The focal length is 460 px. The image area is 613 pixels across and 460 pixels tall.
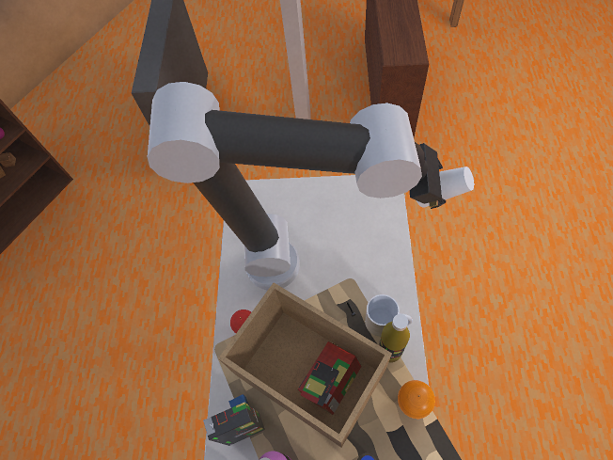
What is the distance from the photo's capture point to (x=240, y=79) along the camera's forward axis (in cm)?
267.3

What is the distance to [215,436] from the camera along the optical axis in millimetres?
871

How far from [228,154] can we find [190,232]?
5.025ft

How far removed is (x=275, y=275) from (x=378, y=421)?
1.382ft

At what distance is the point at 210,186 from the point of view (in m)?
0.823

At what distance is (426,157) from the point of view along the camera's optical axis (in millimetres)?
867

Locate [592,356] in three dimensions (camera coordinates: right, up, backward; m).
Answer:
(1.155, -0.508, -1.789)

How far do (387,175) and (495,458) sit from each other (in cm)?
141.2

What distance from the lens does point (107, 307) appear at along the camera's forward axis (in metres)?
2.052

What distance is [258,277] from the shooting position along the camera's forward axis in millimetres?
1182

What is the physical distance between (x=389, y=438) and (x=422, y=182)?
575mm

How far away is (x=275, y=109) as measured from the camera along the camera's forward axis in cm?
254.3

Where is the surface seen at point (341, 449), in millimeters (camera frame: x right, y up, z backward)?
(78, -487, -1001)

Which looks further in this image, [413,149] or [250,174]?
[250,174]

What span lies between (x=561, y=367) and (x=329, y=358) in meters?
1.254

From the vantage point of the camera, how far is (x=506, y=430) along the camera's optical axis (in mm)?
1684

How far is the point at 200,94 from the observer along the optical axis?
0.743m

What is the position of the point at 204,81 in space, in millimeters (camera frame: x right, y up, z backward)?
(-571, 832, -2622)

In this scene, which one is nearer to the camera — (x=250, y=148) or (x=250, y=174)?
(x=250, y=148)

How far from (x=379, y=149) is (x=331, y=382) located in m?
0.531
